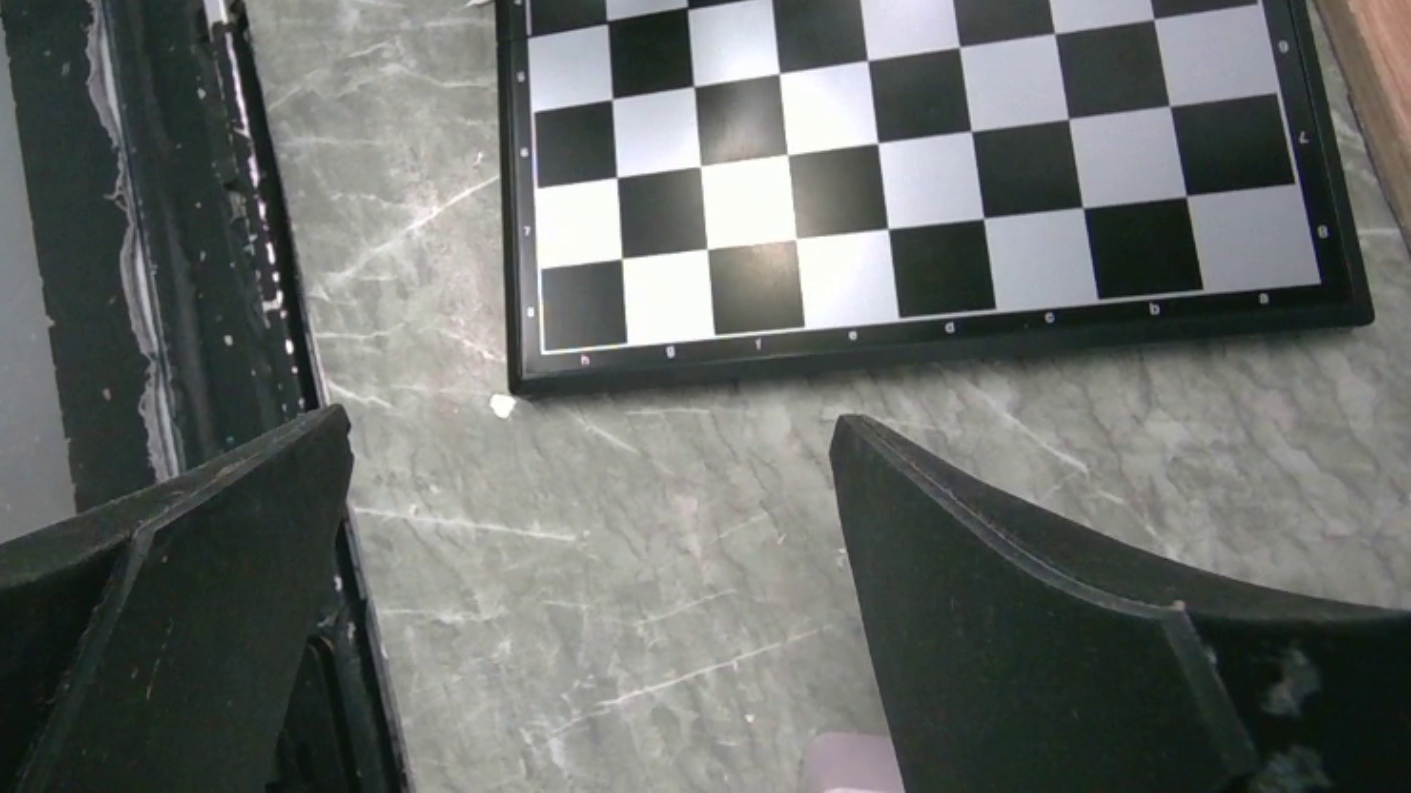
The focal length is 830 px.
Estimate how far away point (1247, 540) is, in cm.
26.3
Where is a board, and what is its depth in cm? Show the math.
Position in the image: (914, 111)
Endpoints: (505, 135), (1324, 106)
Size in pixels = √((1324 − 505)² + (135 − 106)²) = 820 px
Real size ≈ 28.0 cm
Distance = focal length × real size ÷ size in pixels = 830 × 28.0 ÷ 820 = 28.3 cm
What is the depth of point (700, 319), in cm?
29.6
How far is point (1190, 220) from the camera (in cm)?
26.7
